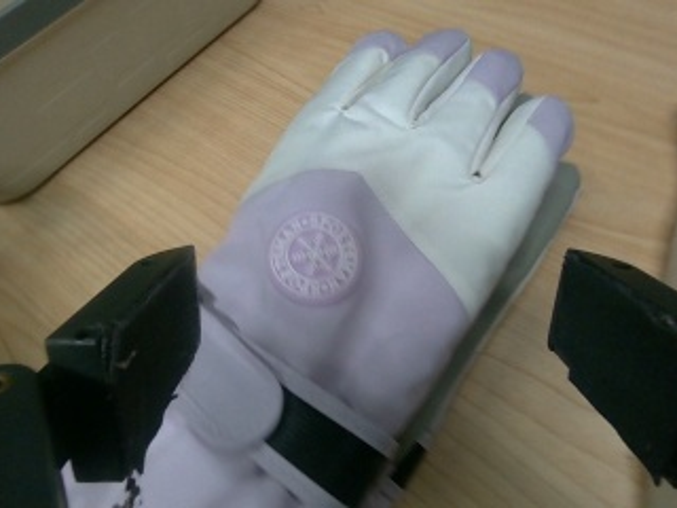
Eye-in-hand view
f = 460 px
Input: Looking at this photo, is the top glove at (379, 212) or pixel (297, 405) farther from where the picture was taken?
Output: Probably the top glove at (379, 212).
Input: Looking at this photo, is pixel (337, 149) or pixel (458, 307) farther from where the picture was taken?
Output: Probably pixel (337, 149).
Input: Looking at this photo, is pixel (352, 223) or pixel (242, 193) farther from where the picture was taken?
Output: Probably pixel (242, 193).
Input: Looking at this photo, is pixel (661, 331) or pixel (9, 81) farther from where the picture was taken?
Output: Probably pixel (9, 81).
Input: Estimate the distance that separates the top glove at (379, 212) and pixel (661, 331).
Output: Estimated: 9.4 centimeters.
